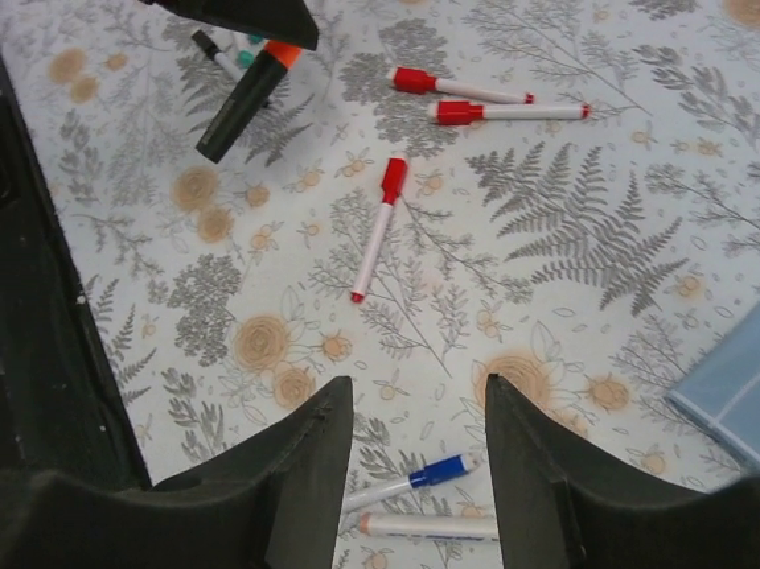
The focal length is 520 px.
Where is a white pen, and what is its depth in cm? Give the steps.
Position in the image: (398, 165)
Endpoints: (356, 303), (401, 153)
Apparent size = √((401 − 356)² + (303 − 153)²) = 157 px
Real size ≈ 11.0 cm
Depth = focal length × real size ÷ apparent size = 520 × 11.0 ÷ 157 = 36.4 cm
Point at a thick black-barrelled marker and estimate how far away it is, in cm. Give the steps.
Position in the image: (271, 65)
Endpoints: (206, 156), (286, 44)
Apparent size = √((286 − 206)² + (156 − 44)²) = 138 px
Real size ≈ 8.2 cm
Depth = focal length × real size ÷ apparent size = 520 × 8.2 ÷ 138 = 30.9 cm
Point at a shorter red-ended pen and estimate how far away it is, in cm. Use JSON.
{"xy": [447, 112], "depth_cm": 36.4}
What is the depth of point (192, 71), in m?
0.442
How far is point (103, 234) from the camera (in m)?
0.412
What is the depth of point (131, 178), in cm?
42.2
